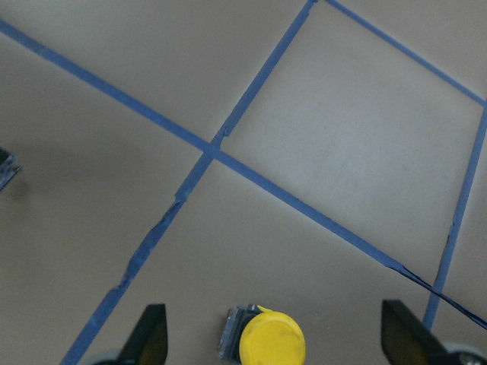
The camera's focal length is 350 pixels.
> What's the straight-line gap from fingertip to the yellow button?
0.055 meters
